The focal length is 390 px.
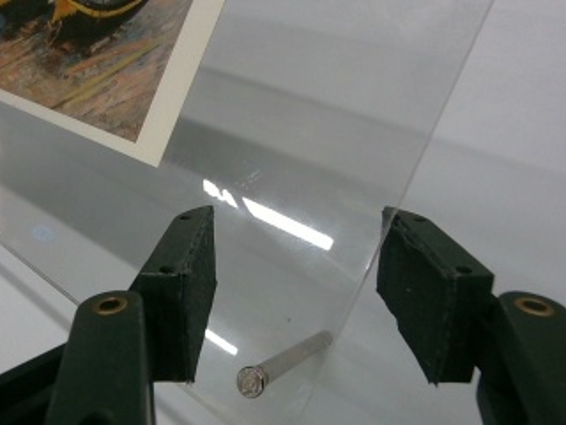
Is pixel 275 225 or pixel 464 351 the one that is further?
pixel 275 225

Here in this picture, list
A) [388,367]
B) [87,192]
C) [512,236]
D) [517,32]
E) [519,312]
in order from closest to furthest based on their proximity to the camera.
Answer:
[519,312], [388,367], [512,236], [87,192], [517,32]

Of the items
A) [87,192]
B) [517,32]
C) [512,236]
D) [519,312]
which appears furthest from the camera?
[517,32]

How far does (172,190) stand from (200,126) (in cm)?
5.5

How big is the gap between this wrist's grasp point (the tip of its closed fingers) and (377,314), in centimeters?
7.2

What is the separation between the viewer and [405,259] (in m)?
0.093

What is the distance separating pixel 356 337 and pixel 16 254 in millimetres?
179

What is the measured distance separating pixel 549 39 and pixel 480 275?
0.920 feet

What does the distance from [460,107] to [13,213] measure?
0.275 metres

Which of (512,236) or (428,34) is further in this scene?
(428,34)

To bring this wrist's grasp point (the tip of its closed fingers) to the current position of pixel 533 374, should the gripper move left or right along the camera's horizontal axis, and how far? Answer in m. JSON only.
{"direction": "right", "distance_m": 0.033}

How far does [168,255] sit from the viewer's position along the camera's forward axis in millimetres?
80

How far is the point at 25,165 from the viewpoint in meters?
0.240

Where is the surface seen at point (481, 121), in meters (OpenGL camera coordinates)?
(0.116, 0.054, -0.230)

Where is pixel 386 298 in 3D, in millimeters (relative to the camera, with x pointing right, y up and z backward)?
(28, -24, -107)

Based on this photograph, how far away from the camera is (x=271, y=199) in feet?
0.680

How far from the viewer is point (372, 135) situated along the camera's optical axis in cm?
23.0

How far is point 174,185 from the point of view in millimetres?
220

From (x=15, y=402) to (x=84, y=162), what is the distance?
206 millimetres

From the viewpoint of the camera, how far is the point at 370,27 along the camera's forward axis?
30.1 cm

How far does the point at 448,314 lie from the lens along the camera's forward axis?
0.075 m

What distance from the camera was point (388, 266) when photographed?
106 mm

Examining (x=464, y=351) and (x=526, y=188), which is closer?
(x=464, y=351)

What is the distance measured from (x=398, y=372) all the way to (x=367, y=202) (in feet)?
0.275

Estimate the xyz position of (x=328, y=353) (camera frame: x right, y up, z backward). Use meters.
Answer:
(0.018, -0.057, -0.156)

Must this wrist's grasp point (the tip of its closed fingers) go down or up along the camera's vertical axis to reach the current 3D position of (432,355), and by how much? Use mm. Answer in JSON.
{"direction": "down", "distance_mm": 23}

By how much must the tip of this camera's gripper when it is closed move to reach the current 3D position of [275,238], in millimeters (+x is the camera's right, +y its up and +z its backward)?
(-8, -6, -79)
